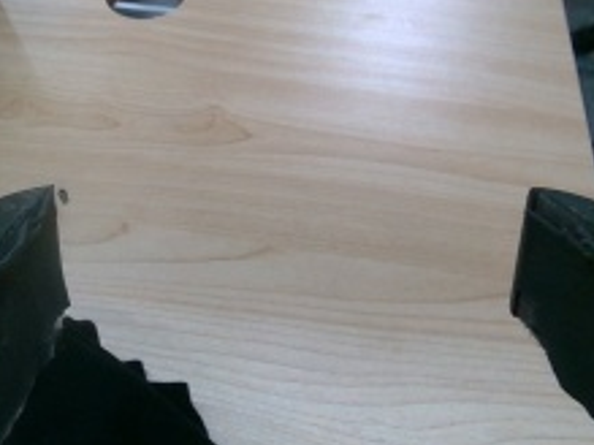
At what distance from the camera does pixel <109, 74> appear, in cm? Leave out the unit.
30.5
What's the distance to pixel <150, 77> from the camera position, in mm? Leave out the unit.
305
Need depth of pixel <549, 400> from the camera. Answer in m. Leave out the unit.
0.236
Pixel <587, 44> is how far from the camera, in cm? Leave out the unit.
122.3
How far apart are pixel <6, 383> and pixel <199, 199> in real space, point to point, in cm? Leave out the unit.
19.8
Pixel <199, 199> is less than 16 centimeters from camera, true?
No
